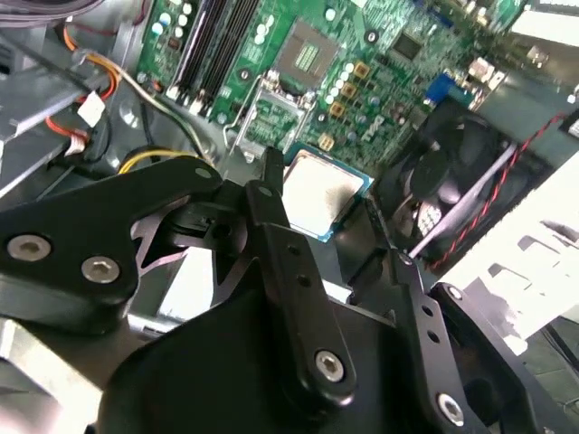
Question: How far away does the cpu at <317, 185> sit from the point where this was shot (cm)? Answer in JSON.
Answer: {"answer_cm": 14.7}

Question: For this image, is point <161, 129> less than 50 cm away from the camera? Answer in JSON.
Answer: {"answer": true}

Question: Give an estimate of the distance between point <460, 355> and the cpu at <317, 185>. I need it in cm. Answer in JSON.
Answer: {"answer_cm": 7.9}

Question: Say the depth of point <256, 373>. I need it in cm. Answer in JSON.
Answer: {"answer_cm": 6.3}

